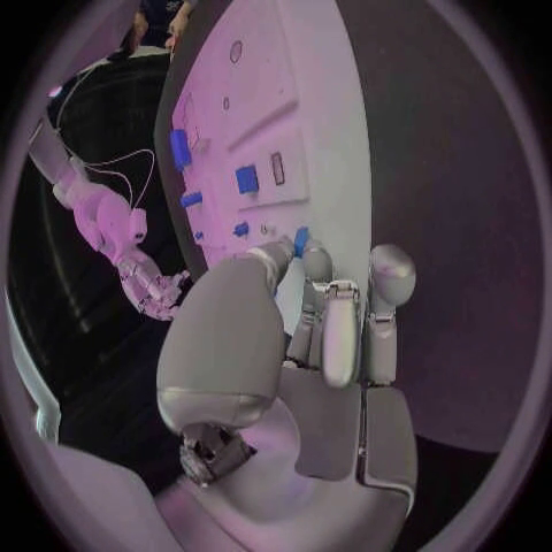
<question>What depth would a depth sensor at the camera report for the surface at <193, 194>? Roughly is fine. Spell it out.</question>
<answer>twenty-three centimetres</answer>
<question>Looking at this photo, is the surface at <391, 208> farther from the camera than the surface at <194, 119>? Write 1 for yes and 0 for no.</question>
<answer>0</answer>
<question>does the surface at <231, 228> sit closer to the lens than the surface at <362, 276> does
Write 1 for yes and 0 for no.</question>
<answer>0</answer>
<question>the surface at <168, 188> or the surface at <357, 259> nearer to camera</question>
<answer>the surface at <357, 259></answer>
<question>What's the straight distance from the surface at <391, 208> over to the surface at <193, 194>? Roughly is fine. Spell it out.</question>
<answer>twenty-eight centimetres</answer>
